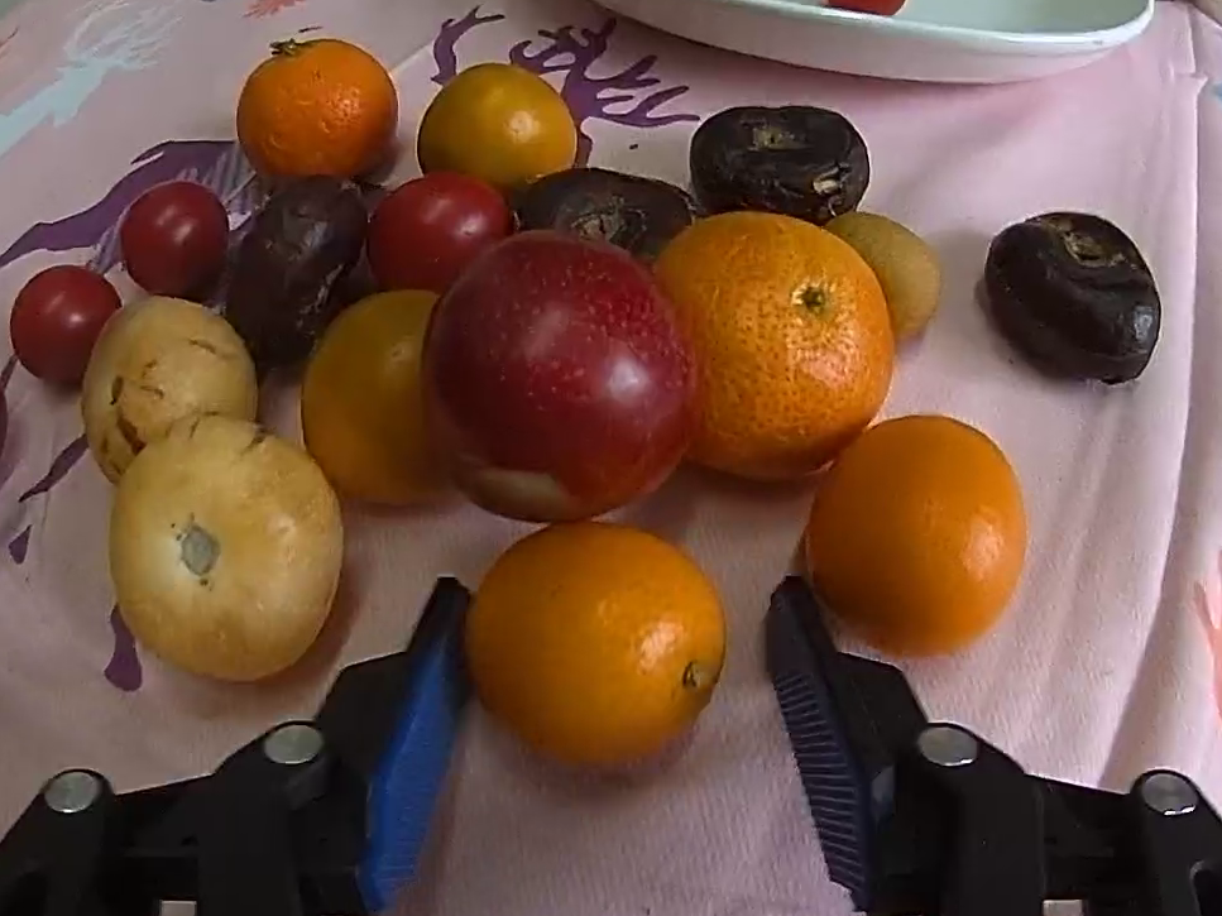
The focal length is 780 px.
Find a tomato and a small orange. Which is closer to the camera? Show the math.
Tomato: pixel (440, 221), depth ≈ 15.5 cm
Small orange: pixel (594, 632), depth ≈ 9.5 cm
Comparison: 9.5 < 15.5
Answer: small orange
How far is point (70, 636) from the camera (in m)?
0.124
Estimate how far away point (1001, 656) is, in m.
0.117
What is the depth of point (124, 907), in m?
0.055
